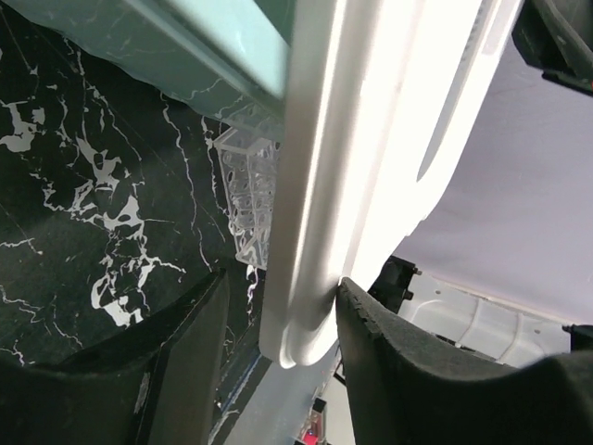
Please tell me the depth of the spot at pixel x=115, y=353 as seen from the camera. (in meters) roughly 0.068 meters
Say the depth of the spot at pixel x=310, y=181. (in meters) roughly 0.100 meters
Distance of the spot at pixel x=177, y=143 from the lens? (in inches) roughly 10.9 inches
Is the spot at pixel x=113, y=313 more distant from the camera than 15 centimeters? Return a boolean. true
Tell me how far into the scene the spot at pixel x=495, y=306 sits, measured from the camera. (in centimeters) roughly 51.5 centimeters
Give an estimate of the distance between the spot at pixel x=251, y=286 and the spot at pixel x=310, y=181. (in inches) roughly 14.3 inches
